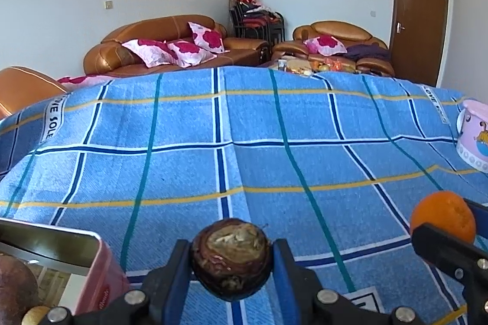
Which way the blue plaid cloth located at (x=329, y=162) moves to reach the dark brown wrinkled fruit located at (x=230, y=254), left or right in the image: left.
Vertical direction in the photo, the blue plaid cloth located at (x=329, y=162) to the dark brown wrinkled fruit located at (x=230, y=254): down.
the dark brown wrinkled fruit located at (x=230, y=254) is the destination; in depth from the camera, the blue plaid cloth located at (x=329, y=162) goes closer
